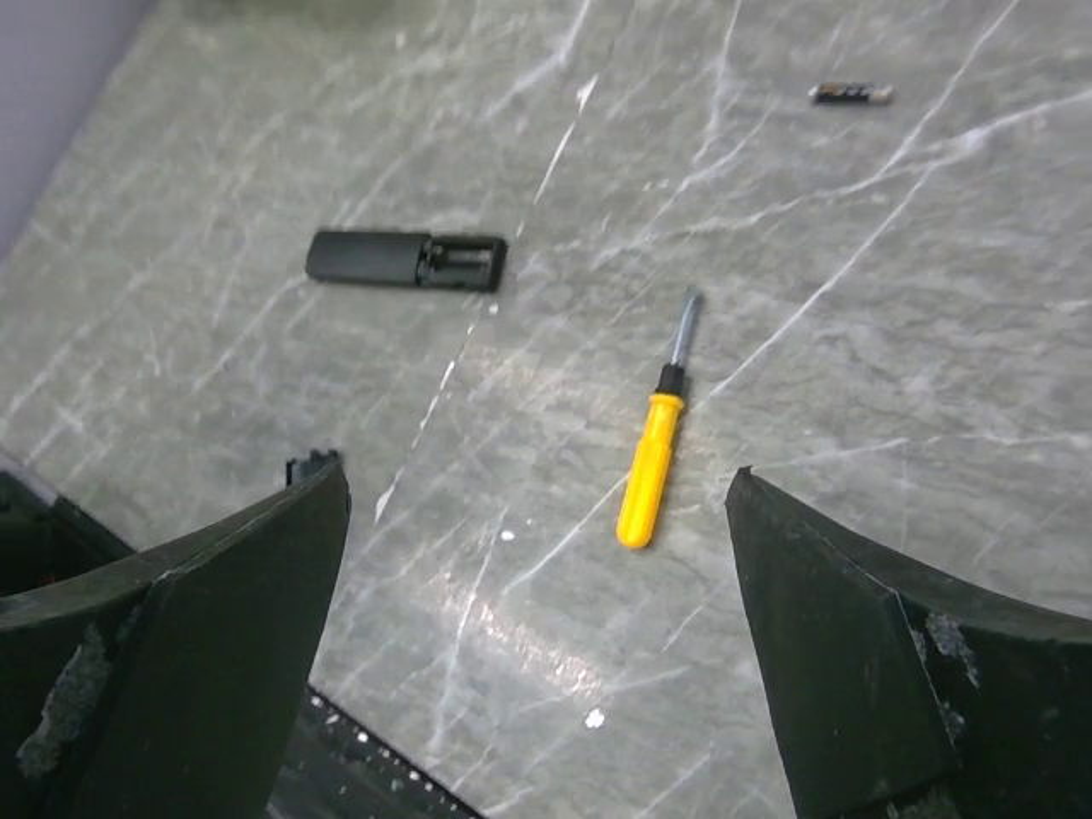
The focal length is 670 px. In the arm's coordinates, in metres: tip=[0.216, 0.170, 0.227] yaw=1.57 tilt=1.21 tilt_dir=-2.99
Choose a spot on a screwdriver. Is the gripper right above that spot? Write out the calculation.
Screwdriver: at (666, 405)
Spot straight below the gripper: (702, 562)
Offset right in the image ≈ -0.011 m
Offset up in the image ≈ 0.080 m
Image right, in the arm's axes = (cos(yaw), sin(yaw)) = (cos(1.57), sin(1.57)) = (0.001, 1.000)
Image up, in the arm's axes = (-sin(yaw), cos(yaw)) = (-1.000, 0.001)
Move = offset right × image right + offset up × image up = -0.011 × (0.001, 1.000) + 0.080 × (-1.000, 0.001) = (-0.080, -0.011) m
New position = tip + move = (0.216, 0.170) + (-0.080, -0.011) = (0.136, 0.159) m
Distance to move = √((-0.080)² + (-0.011)²) = 0.081 m
Lined up (within 0.02 m)? 0.081 ≥ 0.02, so no
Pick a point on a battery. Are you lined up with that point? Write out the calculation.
Battery: at (828, 92)
Spot straight below the gripper: (702, 562)
Offset right in the image ≈ 0.089 m
Offset up in the image ≈ 0.263 m
Image right, in the arm's axes = (cos(yaw), sin(yaw)) = (cos(1.57), sin(1.57)) = (0.001, 1.000)
Image up, in the arm's axes = (-sin(yaw), cos(yaw)) = (-1.000, 0.001)
Move = offset right × image right + offset up × image up = 0.089 × (0.001, 1.000) + 0.263 × (-1.000, 0.001) = (-0.263, 0.089) m
New position = tip + move = (0.216, 0.170) + (-0.263, 0.089) = (-0.047, 0.259) m
Distance to move = √((-0.263)² + 0.089²) = 0.278 m
Lined up (within 0.02 m)? 0.278 ≥ 0.02, so no
